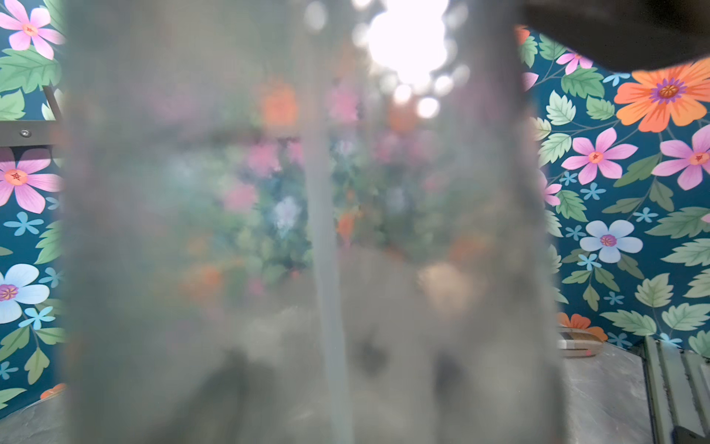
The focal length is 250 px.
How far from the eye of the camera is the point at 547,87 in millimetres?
512

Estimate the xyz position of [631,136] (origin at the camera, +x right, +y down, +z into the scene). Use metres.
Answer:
(0.527, -0.149, 0.450)

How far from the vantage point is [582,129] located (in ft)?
1.610

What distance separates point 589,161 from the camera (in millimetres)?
496

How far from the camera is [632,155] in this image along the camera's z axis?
454 mm

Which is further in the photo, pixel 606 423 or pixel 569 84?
pixel 569 84

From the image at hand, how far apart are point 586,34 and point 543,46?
0.630 m

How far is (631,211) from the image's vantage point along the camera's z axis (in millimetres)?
472

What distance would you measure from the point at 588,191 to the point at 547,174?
0.251 feet

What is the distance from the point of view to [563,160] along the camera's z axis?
1.708 ft

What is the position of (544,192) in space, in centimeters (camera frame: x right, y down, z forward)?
(45.4, -6.5, 55.6)

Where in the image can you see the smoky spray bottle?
(230, 238)

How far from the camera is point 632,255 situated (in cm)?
48.5

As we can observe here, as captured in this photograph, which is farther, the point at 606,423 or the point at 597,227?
the point at 597,227

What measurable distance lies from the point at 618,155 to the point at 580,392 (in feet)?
1.338

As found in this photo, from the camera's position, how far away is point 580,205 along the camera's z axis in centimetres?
52.1

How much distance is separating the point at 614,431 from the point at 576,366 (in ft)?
0.338
